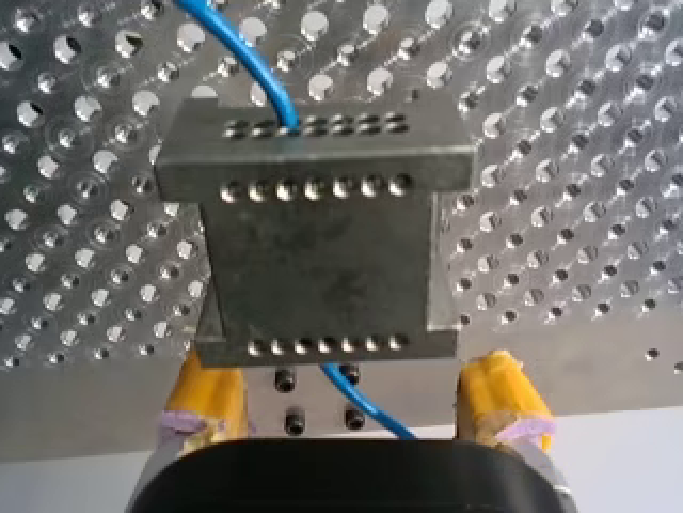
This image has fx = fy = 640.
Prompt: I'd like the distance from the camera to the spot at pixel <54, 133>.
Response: It's 22.7 centimetres away.

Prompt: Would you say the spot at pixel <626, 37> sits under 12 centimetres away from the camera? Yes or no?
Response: No

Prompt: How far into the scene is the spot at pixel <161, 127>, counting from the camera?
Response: About 22.7 centimetres from the camera.

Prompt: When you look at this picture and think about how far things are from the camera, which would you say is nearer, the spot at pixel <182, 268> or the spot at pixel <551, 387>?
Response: It's the spot at pixel <182, 268>.

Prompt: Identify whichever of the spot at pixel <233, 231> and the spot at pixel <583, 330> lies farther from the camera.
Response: I think the spot at pixel <583, 330>.

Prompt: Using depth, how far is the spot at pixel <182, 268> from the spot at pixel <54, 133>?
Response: 6.8 centimetres or so.

